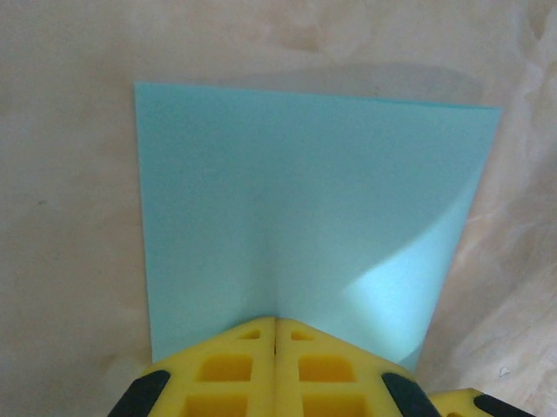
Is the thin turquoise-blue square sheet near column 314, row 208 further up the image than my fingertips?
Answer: Yes.
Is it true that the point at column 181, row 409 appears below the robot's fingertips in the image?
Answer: Yes.
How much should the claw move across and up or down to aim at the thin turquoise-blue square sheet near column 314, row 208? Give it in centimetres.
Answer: Right: 1 cm; up: 4 cm.
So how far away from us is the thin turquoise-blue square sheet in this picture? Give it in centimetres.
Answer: 9 cm.
